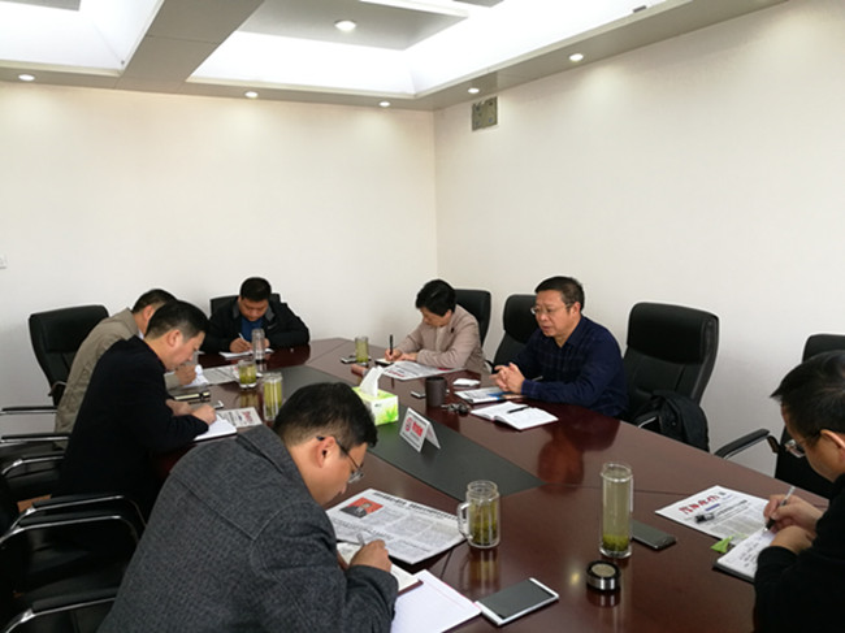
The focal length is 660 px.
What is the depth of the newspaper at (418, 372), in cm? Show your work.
Opposite edges: (382, 372), (454, 371)
Physical span ≈ 37.1 cm
Span in pixels = √((454 - 382)² + (372 - 371)²) = 72 px
Depth = focal length × physical span / span in pixels = 660 × 37.1 / 72 = 340.1 cm
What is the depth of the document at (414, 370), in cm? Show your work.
Opposite edges: (382, 370), (455, 371)
Physical span ≈ 37.3 cm
Span in pixels = √((455 - 382)² + (371 - 370)²) = 73 px
Depth = focal length × physical span / span in pixels = 660 × 37.3 / 73 = 337.2 cm
